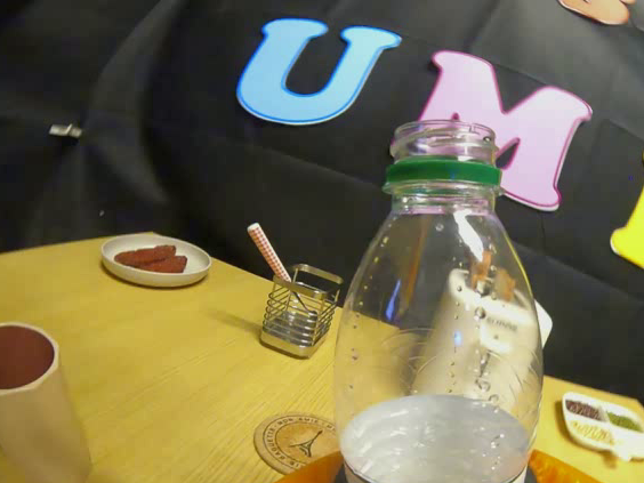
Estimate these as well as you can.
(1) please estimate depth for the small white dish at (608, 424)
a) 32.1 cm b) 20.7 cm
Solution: a
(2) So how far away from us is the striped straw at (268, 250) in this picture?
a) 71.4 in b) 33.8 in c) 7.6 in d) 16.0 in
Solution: d
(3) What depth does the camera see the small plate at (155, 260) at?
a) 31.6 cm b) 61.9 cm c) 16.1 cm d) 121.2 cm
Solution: b
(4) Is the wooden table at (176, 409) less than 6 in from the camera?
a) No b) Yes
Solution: a
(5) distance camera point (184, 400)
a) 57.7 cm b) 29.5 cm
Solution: b
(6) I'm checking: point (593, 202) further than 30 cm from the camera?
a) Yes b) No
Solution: a
